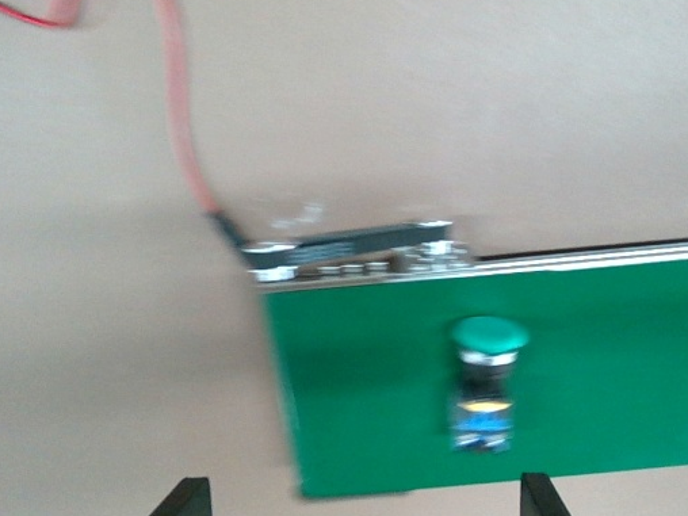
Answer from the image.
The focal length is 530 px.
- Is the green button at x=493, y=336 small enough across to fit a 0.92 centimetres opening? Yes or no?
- No
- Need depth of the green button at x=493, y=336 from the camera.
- 0.314 metres
